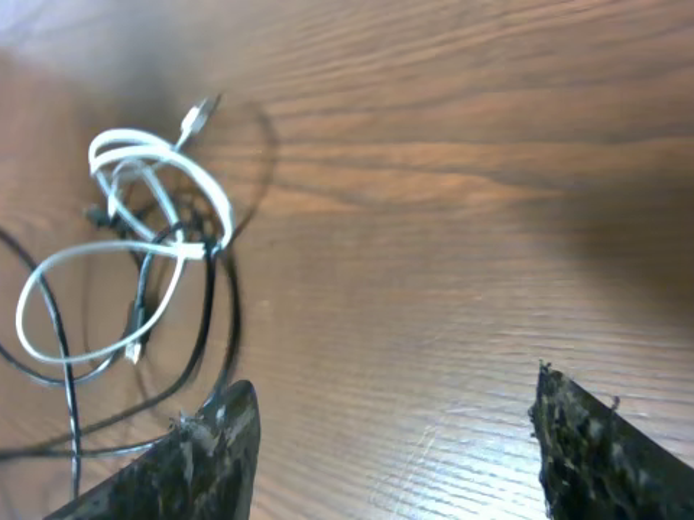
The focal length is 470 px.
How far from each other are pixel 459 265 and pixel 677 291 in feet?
0.274

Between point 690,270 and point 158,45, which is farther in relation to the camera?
point 158,45

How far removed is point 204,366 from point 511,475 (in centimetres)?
19.2

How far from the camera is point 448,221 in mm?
212

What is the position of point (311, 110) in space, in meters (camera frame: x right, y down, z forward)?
(-0.020, -0.088, 0.278)

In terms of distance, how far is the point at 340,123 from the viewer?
0.864ft

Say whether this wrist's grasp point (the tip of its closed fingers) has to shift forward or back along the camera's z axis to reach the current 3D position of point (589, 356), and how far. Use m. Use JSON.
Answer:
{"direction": "forward", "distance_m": 0.073}

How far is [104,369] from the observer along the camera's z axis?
14.23 inches

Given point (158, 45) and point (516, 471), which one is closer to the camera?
point (516, 471)

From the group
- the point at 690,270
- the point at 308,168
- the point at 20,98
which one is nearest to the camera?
the point at 690,270

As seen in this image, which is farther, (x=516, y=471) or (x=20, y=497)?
(x=20, y=497)

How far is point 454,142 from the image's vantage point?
0.714ft

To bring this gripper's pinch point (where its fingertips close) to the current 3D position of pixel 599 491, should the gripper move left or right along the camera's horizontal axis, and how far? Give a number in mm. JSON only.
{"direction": "right", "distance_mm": 32}

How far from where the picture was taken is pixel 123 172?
0.395 metres

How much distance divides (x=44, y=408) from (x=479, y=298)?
384 millimetres

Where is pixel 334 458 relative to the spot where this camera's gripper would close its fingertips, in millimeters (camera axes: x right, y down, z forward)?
(-13, 62, 133)

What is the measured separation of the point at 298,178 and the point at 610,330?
18.2 centimetres

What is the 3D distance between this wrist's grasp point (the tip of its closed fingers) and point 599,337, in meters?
0.113

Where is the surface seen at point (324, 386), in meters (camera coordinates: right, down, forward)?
(-0.011, 0.064, 0.238)

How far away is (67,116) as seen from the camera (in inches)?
18.97

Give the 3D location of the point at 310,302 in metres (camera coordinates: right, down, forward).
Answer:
(-0.019, 0.023, 0.254)

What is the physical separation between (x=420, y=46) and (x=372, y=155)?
61 mm

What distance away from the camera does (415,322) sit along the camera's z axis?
21.4 cm

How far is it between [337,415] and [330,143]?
0.478 feet

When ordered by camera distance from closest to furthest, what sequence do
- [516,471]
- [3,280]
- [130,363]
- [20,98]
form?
[516,471], [130,363], [3,280], [20,98]

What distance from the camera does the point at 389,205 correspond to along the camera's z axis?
0.765ft

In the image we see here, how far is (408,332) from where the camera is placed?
215 mm
